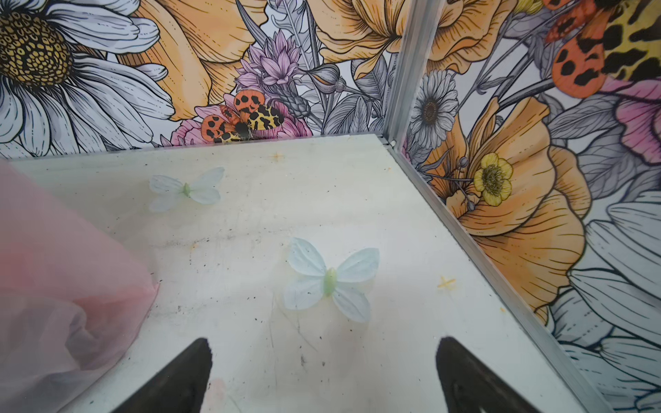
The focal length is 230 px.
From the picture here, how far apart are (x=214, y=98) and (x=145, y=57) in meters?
0.099

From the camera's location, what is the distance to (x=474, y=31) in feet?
1.019

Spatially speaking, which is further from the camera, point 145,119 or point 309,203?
point 145,119

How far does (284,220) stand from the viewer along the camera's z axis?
0.296m

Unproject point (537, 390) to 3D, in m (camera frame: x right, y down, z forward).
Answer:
(0.173, 0.129, 0.186)

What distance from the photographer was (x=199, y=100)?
1.303ft

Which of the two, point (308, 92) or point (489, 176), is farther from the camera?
point (308, 92)

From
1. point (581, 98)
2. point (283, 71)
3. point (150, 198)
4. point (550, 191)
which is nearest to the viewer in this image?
point (581, 98)

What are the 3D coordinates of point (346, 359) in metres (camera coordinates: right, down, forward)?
(0.019, 0.110, 0.195)

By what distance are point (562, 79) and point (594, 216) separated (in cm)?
12.7

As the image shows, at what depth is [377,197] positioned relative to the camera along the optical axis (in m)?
0.335

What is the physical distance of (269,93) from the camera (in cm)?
41.5

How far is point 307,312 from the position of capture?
0.220 meters

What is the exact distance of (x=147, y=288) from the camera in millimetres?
226

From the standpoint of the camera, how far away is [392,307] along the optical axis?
0.226m

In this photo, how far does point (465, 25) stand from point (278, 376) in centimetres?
45.8

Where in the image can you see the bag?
[53, 267]

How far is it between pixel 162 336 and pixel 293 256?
133 millimetres
